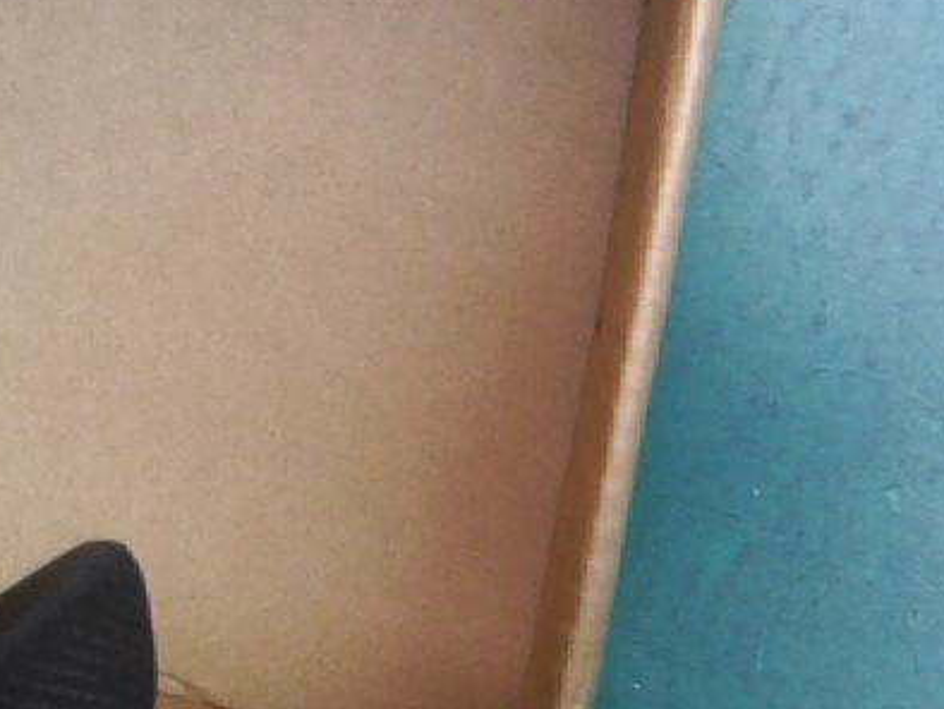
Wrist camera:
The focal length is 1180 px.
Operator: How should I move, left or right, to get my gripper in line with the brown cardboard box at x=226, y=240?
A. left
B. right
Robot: A
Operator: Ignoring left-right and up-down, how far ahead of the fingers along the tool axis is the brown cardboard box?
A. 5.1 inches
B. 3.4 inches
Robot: A
